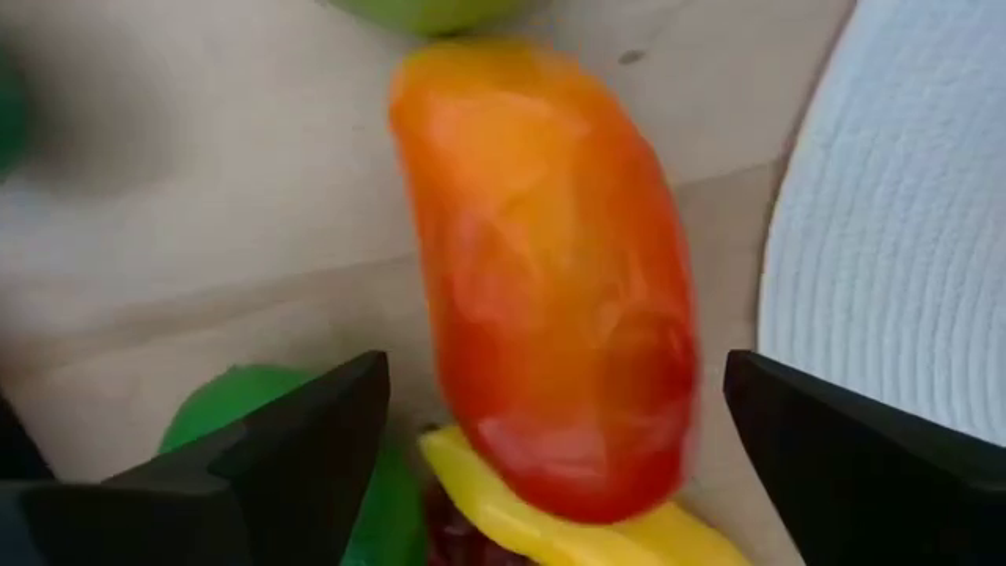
(1) What's the overall length of the orange-red pepper? Measure in metres. Digits only.
Solution: 0.103
(2) Estimate depth: the orange-red pepper. Measure in metres. Digits only.
Solution: 0.094
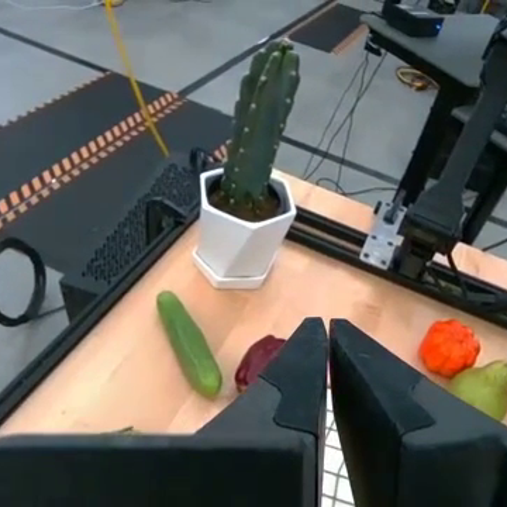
(3) Estimate depth: the green cactus. Measure in metres. Digits only.
Solution: 0.606
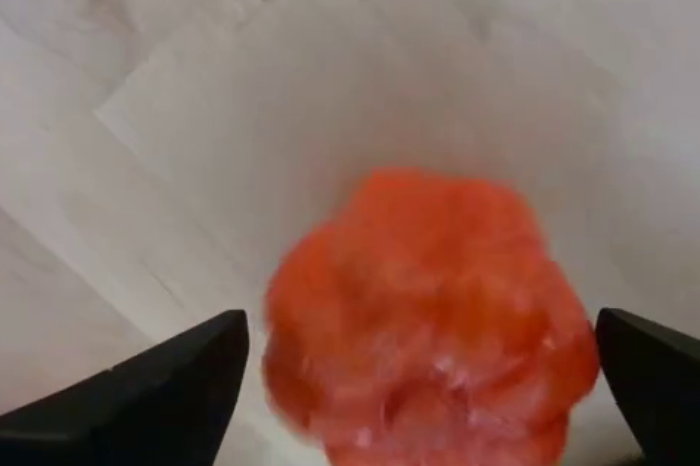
(4) Estimate depth: the orange pepper. Measure in metres. Digits only.
Solution: 0.090
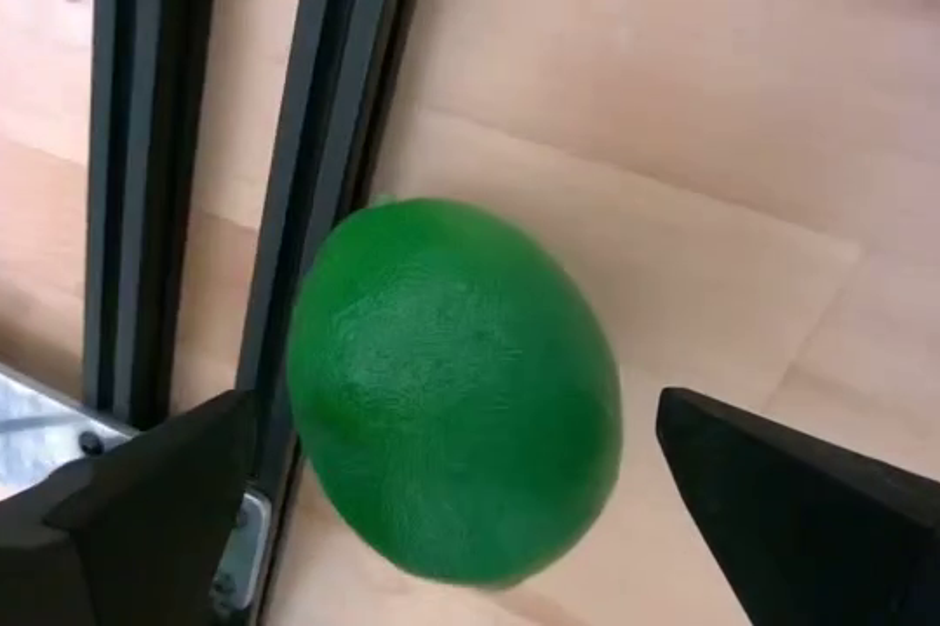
(5) Estimate depth: the lime. Measure in metres. Digits only.
Solution: 0.096
